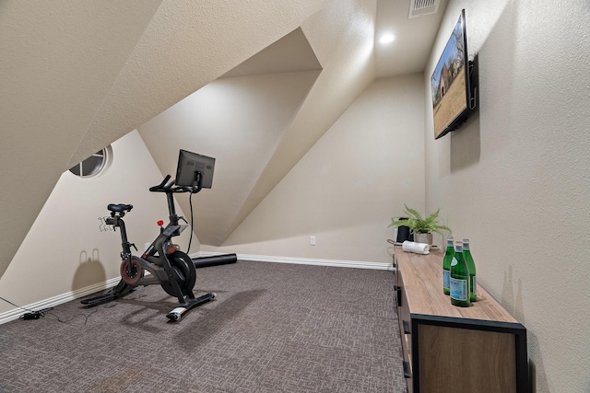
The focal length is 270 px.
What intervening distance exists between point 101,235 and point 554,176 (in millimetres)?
3852

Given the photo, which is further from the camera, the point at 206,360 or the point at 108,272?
the point at 108,272

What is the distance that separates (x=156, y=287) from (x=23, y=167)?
7.34ft

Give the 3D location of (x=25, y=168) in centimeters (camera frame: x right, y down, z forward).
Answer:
(-133, -14, 133)

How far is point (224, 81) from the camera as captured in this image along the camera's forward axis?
3.02 meters

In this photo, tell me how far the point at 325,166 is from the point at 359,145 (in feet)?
1.85

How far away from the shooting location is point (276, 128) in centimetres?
309

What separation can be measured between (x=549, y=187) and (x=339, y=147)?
3211 millimetres

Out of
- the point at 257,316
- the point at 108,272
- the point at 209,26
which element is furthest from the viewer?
the point at 108,272

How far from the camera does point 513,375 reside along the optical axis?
3.32ft

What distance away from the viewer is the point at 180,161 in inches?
96.0

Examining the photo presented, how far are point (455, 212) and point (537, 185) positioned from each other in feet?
3.80

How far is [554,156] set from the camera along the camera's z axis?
33.8 inches

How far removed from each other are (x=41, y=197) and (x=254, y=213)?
3029mm

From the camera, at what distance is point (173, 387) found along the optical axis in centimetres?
150

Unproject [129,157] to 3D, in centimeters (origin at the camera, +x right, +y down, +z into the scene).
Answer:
(-212, -50, 346)

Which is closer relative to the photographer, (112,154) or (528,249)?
(528,249)

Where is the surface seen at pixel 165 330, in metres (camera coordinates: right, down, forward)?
(-1.02, 1.06, 2.13)

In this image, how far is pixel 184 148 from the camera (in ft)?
11.7

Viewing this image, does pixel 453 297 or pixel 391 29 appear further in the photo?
pixel 391 29

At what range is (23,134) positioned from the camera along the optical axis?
122 centimetres

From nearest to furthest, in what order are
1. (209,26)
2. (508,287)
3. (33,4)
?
(33,4), (508,287), (209,26)

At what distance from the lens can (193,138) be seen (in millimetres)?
3426
